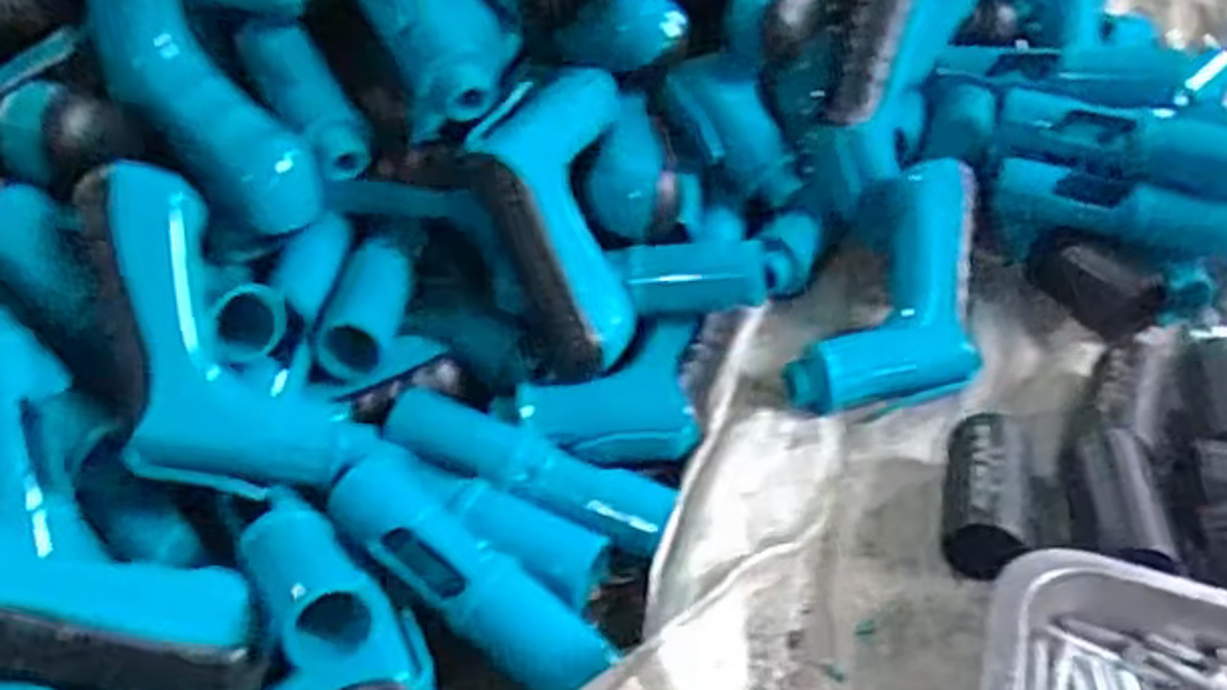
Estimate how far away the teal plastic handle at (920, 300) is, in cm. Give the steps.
Edge pixels: (962, 163), (817, 413)
True span ≈ 13.2 cm
Span in pixels = √((962 - 817)² + (413 - 163)²) = 289 px
Focal length ≈ 1130 px
Depth = focal length × true span / span in pixels = 1130 × 13.2 / 289 = 51.6 cm
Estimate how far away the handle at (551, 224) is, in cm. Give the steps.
Edge pixels: (560, 73), (586, 378)
True span ≈ 13.2 cm
Span in pixels = √((586 - 560)² + (378 - 73)²) = 306 px
Depth = focal length × true span / span in pixels = 1130 × 13.2 / 306 = 48.7 cm
